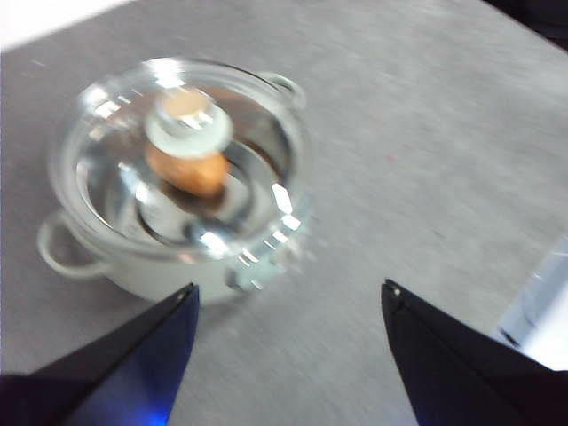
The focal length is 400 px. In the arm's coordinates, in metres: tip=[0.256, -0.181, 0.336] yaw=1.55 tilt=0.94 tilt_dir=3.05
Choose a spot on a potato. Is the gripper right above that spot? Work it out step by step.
Potato: at (187, 171)
Going straight down, the gripper lands at: (262, 420)
Gap right in the image ≈ -0.090 m
Gap up in the image ≈ 0.220 m
Image right, in the arm's axes = (cos(yaw), sin(yaw)) = (cos(1.55), sin(1.55)) = (0.021, 1.000)
Image up, in the arm's axes = (-sin(yaw), cos(yaw)) = (-1.000, 0.021)
Move = gap right · image right + gap up · image up = -0.090 · (0.021, 1.000) + 0.220 · (-1.000, 0.021) = (-0.222, -0.085) m
New position = tip + move = (0.256, -0.181) + (-0.222, -0.085) = (0.034, -0.266) m
Distance to move = √((-0.222)² + (-0.085)²) = 0.238 m
Lined up (within 0.02 m)? 0.238 ≥ 0.02, so no
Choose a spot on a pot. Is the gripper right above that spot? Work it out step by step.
Pot: at (169, 271)
Going straight down, the gripper lands at: (262, 420)
Gap right in the image ≈ -0.090 m
Gap up in the image ≈ 0.107 m
Image right, in the arm's axes = (cos(yaw), sin(yaw)) = (cos(1.55), sin(1.55)) = (0.021, 1.000)
Image up, in the arm's axes = (-sin(yaw), cos(yaw)) = (-1.000, 0.021)
Move = gap right · image right + gap up · image up = -0.090 · (0.021, 1.000) + 0.107 · (-1.000, 0.021) = (-0.109, -0.088) m
New position = tip + move = (0.256, -0.181) + (-0.109, -0.088) = (0.147, -0.269) m
Distance to move = √((-0.109)² + (-0.088)²) = 0.140 m
Lined up (within 0.02 m)? 0.140 ≥ 0.02, so no
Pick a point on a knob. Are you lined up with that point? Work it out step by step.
Knob: at (188, 124)
Going straight down, the gripper lands at: (262, 420)
Gap right in the image ≈ -0.076 m
Gap up in the image ≈ 0.205 m
Image right, in the arm's axes = (cos(yaw), sin(yaw)) = (cos(1.55), sin(1.55)) = (0.021, 1.000)
Image up, in the arm's axes = (-sin(yaw), cos(yaw)) = (-1.000, 0.021)
Move = gap right · image right + gap up · image up = -0.076 · (0.021, 1.000) + 0.205 · (-1.000, 0.021) = (-0.207, -0.072) m
New position = tip + move = (0.256, -0.181) + (-0.207, -0.072) = (0.049, -0.253) m
Distance to move = √((-0.207)² + (-0.072)²) = 0.219 m
Lined up (within 0.02 m)? 0.219 ≥ 0.02, so no
